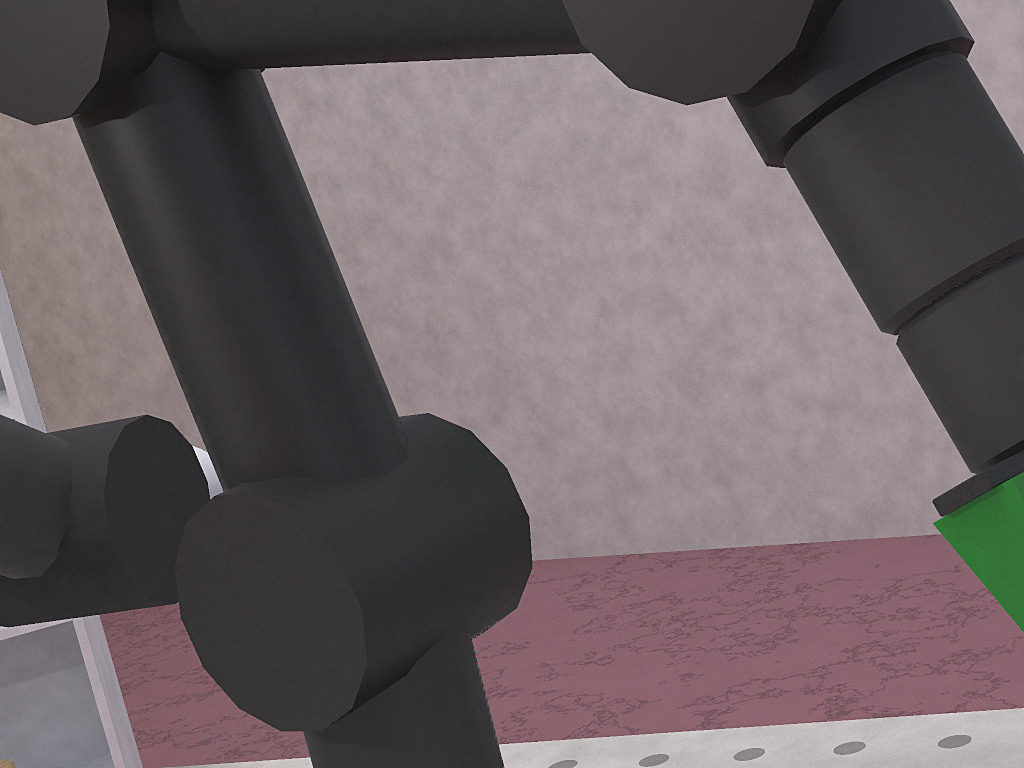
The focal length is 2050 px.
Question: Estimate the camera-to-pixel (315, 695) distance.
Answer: 79.6 cm.

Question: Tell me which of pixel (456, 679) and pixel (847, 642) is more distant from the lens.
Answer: Pixel (847, 642).

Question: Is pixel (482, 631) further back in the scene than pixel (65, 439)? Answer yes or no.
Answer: No.

